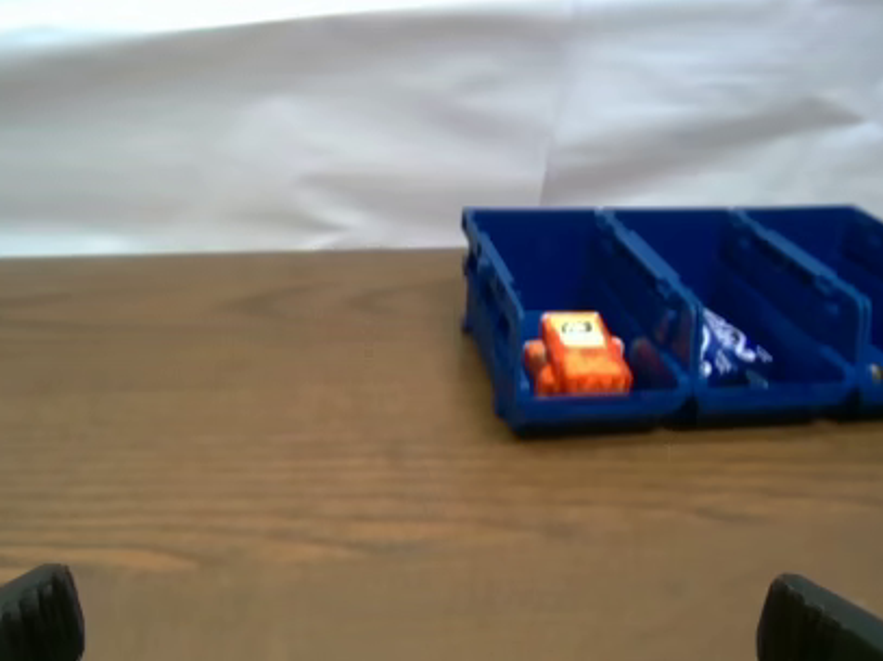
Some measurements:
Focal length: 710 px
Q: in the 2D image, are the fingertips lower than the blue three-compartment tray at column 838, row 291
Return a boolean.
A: true
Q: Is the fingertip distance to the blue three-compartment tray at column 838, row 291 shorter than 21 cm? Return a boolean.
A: false
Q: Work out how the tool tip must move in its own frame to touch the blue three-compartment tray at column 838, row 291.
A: 22.5 cm to the right, then 7.0 cm down, then 31.4 cm forward
